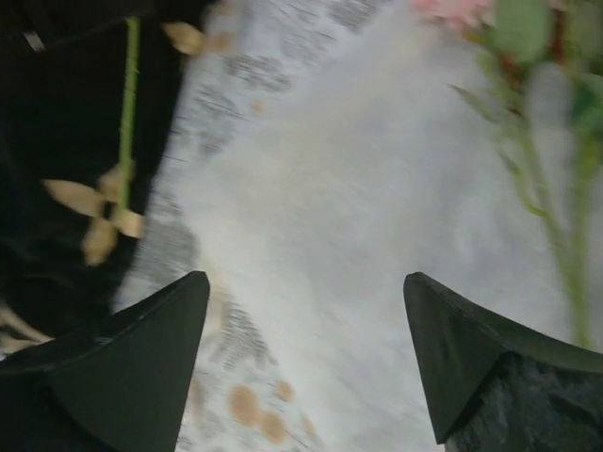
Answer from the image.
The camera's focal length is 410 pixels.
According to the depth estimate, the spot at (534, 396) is 0.064 m from the camera.
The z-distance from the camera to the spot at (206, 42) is 0.480 m.
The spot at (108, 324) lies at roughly 0.096 m from the camera.
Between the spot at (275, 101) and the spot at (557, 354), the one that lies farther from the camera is the spot at (275, 101).
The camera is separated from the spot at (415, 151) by 0.324 m.
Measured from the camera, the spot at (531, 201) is 0.272 m away.
